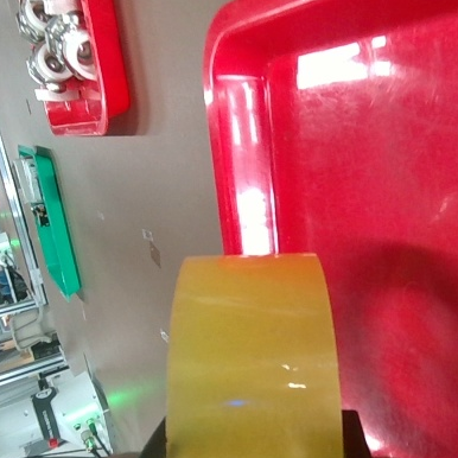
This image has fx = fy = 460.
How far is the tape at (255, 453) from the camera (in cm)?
12.6
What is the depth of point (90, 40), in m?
0.420
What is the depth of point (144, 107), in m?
0.432
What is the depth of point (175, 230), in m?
0.447
